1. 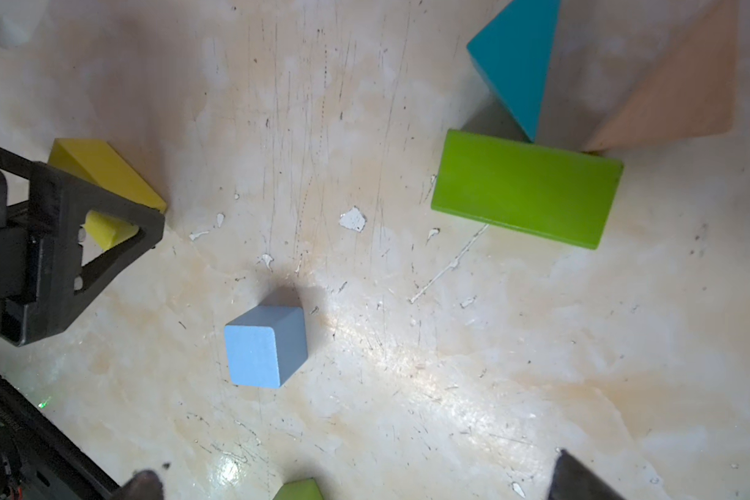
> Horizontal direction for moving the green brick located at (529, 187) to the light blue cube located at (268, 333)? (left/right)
left
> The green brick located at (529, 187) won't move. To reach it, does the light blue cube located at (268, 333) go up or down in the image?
up
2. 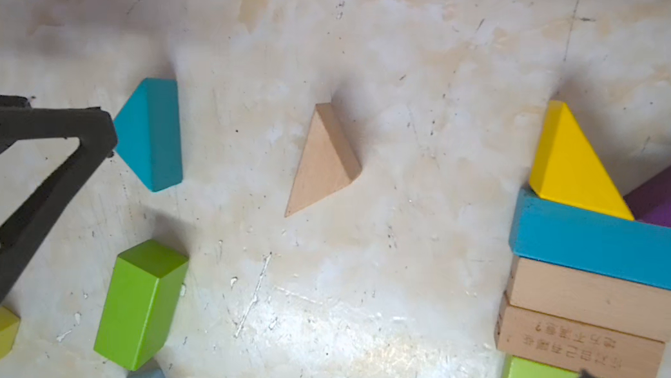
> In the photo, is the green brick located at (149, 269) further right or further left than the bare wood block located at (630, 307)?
left
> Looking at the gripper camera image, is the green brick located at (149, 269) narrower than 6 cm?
yep
